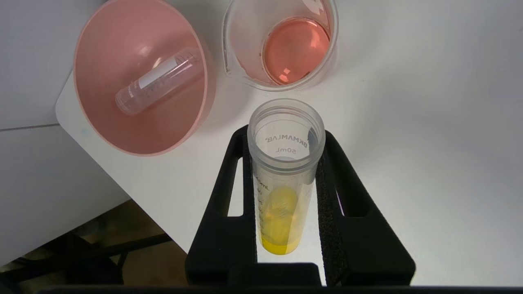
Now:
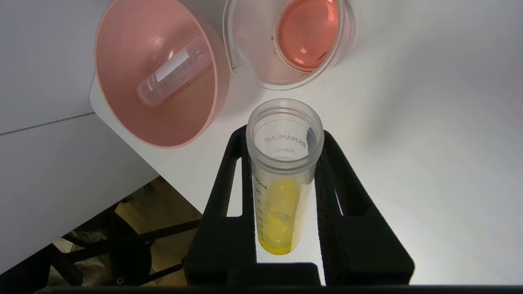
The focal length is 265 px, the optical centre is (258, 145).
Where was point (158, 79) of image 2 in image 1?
[141, 86]
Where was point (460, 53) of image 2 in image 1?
[426, 79]
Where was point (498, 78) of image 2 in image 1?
[458, 102]
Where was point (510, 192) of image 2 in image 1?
[473, 206]
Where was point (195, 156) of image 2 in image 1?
[169, 172]
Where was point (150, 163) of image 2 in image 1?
[117, 180]
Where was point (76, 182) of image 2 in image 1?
[23, 203]
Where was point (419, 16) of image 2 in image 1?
[391, 45]
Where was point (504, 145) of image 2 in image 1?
[466, 163]
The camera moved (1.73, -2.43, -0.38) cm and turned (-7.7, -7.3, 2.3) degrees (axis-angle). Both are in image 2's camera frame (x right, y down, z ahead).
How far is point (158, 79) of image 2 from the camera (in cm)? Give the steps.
Same point in image 1: (141, 86)
Lens distortion: small
Corrected for the turn = (141, 86) rotated by (7.7, 7.3, -2.3) degrees = (173, 55)
Shift in y = 55 - 79 = -24 px
Pixels from centre = 55 - 145 = -90 px
Depth = (focal length * move down - pixels from centre * move ahead) / shift = (265 * (-2.43) - (-90) * (-0.38)) / (-24) = (-643.95 - 34.2) / (-24) = -678.15 / (-24) = 28.3 cm
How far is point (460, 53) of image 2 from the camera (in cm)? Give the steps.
Same point in image 1: (426, 79)
Lens distortion: small
Corrected for the turn = (426, 79) rotated by (7.7, 7.3, -2.3) degrees = (484, 22)
Shift in y = 22 - 53 = -31 px
Pixels from centre = 22 - 145 = -123 px
Depth = (focal length * move down - pixels from centre * move ahead) / shift = (265 * (-2.43) - (-123) * (-0.38)) / (-31) = (-643.95 - 46.74) / (-31) = -690.69 / (-31) = 22.3 cm
